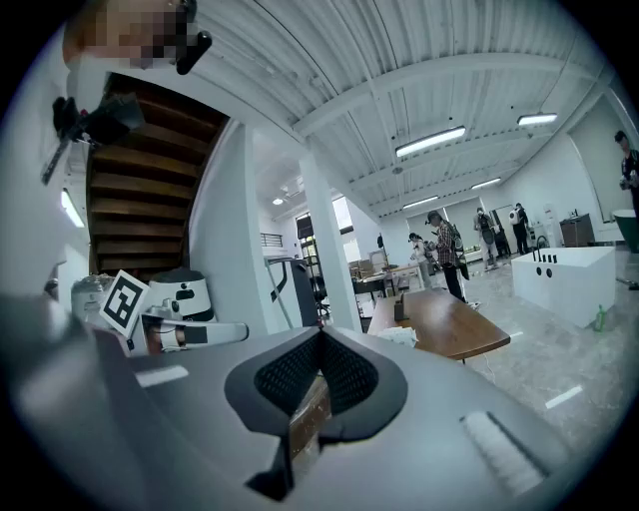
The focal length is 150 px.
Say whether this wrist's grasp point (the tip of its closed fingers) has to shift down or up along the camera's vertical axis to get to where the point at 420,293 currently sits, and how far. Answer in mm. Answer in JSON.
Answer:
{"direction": "down", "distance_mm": 311}

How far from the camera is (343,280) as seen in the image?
1.539m

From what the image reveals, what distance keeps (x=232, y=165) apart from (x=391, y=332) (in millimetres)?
1747

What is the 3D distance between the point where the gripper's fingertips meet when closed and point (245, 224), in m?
1.089

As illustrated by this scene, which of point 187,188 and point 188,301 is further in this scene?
point 187,188

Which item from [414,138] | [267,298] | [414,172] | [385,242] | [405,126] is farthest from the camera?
[385,242]

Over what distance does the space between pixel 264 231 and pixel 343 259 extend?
6.204 m

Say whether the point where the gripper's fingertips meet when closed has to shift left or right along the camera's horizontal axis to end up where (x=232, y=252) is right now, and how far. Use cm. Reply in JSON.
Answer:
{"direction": "left", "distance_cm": 71.5}

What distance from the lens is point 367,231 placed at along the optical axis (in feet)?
21.055

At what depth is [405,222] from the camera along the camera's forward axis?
5452 millimetres

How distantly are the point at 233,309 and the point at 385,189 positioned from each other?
4290mm

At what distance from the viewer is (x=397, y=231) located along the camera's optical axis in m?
5.672

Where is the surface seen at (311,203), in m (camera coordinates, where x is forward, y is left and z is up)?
(1.749, 0.119, 0.594)

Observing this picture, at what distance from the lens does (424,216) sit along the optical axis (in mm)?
5086

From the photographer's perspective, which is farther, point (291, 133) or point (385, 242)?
point (385, 242)

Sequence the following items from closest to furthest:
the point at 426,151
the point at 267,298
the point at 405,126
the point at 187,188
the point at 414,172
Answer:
the point at 267,298, the point at 187,188, the point at 405,126, the point at 426,151, the point at 414,172

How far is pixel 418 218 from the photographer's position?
5.225 meters

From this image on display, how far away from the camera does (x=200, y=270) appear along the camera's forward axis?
1643 millimetres

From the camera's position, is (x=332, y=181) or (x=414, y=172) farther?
(x=414, y=172)

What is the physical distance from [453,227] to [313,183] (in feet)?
7.033

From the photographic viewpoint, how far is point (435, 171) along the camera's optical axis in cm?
294.0

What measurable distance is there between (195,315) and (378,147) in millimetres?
3331

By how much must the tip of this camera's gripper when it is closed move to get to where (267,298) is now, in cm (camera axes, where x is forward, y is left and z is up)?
(86.9, 36.2, -26.5)

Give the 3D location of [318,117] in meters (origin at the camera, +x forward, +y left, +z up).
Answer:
(1.314, 0.032, 1.477)

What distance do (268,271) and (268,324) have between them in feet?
1.245

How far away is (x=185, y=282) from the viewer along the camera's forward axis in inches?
40.58

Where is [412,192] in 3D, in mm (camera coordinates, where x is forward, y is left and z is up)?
(4061, -2845, 1876)
